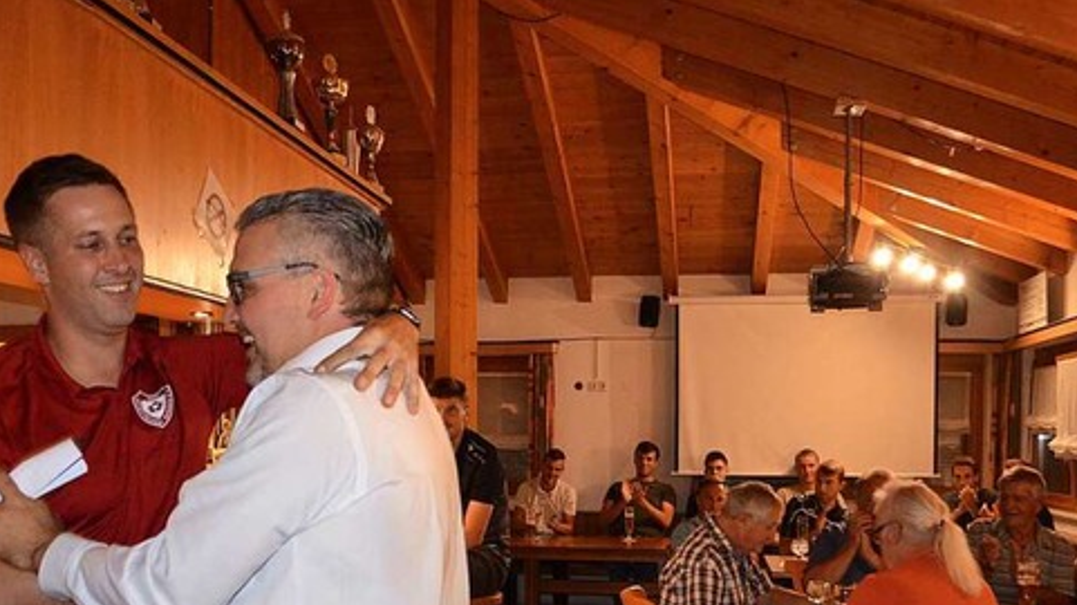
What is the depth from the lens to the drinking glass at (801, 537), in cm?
609.4
